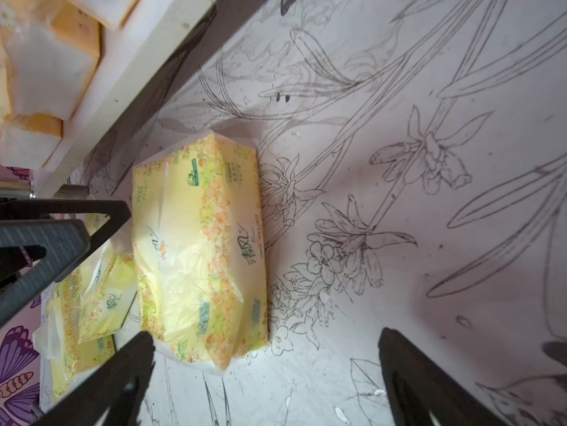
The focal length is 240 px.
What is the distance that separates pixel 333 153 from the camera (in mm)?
137

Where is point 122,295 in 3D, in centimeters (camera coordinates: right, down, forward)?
(-17.4, 8.2, 24.6)

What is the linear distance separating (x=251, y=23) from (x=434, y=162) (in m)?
0.158

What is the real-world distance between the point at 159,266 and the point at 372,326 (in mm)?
125

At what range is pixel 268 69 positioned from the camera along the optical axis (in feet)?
0.542

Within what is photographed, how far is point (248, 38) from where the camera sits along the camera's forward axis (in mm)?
177

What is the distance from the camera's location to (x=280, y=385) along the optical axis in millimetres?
150

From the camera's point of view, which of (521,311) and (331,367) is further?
(331,367)

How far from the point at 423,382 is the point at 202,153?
13.4 centimetres

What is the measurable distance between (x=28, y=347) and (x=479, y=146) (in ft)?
2.875

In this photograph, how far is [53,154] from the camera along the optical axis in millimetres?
252

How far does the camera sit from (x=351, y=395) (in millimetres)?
126

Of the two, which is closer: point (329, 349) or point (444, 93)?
point (444, 93)

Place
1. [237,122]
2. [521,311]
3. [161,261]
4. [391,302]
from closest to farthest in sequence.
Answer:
[521,311] → [391,302] → [161,261] → [237,122]

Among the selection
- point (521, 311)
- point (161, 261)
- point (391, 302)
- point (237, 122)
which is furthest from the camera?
point (237, 122)

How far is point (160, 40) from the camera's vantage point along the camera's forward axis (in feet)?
0.448

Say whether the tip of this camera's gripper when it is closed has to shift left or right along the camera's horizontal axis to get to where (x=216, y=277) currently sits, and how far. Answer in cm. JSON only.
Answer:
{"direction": "left", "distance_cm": 3.1}

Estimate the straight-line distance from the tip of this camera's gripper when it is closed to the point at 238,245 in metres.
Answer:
0.052

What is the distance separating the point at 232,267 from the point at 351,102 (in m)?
0.105

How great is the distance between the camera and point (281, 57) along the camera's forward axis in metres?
0.159

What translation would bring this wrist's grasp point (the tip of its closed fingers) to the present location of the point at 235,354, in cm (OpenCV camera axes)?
(-2.1, 2.4, 3.6)

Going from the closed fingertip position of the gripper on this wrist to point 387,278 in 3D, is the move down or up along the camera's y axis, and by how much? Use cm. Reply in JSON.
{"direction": "up", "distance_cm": 2.0}

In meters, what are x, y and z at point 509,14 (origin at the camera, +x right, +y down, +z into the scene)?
(0.088, -0.072, 0.099)

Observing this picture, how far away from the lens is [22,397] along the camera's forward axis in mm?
513

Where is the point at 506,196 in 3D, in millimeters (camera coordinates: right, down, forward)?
(84, -6, 97)

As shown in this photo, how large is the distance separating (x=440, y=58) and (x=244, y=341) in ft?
0.535

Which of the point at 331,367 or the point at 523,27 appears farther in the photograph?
the point at 331,367
